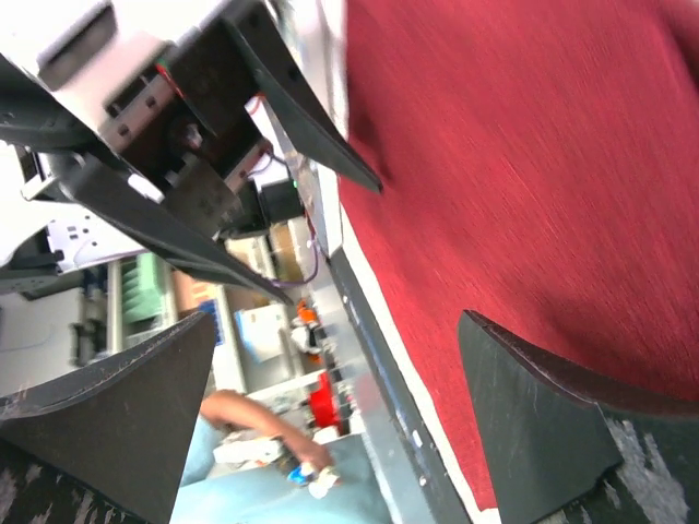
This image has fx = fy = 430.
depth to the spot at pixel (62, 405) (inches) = 2.9
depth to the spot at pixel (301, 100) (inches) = 9.5
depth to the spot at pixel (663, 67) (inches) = 3.3
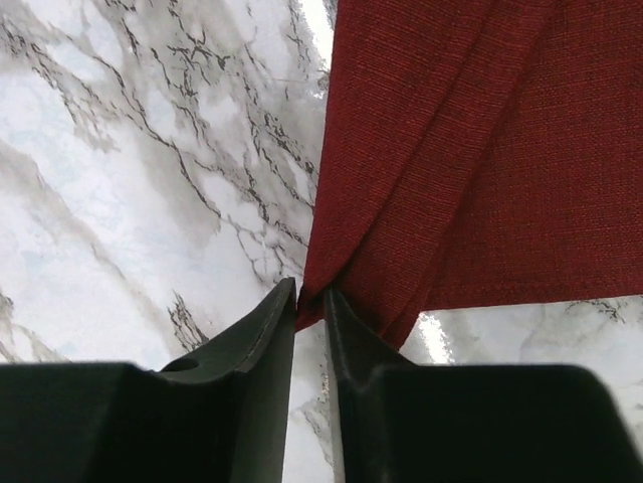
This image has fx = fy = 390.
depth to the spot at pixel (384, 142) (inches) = 5.6
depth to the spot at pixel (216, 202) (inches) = 6.8
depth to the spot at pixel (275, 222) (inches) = 6.6
